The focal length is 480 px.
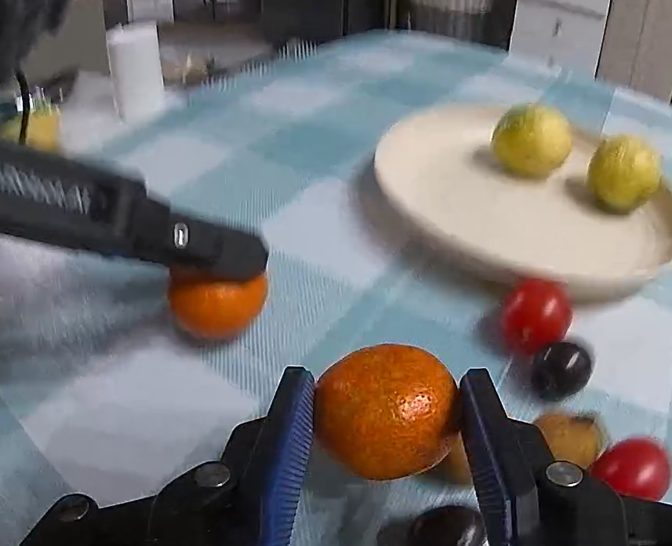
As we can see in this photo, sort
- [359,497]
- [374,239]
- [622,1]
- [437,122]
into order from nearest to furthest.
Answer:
[359,497]
[374,239]
[437,122]
[622,1]

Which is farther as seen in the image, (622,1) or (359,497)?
(622,1)

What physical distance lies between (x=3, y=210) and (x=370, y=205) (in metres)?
0.210

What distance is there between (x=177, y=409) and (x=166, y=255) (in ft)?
0.204

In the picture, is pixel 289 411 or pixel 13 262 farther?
pixel 13 262

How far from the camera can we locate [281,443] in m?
0.086

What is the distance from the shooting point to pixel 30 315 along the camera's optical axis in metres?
0.208

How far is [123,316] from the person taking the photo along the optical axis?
0.209 meters

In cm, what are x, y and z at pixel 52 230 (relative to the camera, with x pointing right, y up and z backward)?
(-6.9, 1.0, -10.2)

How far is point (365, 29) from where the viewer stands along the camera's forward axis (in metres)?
1.990

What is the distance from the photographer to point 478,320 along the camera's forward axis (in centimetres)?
20.5

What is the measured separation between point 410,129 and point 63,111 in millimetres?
653

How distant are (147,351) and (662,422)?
0.218 metres

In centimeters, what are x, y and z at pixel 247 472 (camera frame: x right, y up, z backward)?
(-1.6, -3.5, -7.9)

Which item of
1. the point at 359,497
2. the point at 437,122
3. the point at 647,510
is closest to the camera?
the point at 647,510

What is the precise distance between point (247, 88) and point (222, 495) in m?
0.426

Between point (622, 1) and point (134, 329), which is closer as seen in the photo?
point (134, 329)

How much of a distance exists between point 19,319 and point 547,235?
0.935 feet

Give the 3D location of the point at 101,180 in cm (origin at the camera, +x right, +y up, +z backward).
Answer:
(-6.0, 2.3, -11.1)

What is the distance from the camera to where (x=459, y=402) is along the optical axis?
112 millimetres

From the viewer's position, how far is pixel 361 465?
0.354ft

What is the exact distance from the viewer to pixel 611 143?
0.249m

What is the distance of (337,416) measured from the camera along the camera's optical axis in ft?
0.363
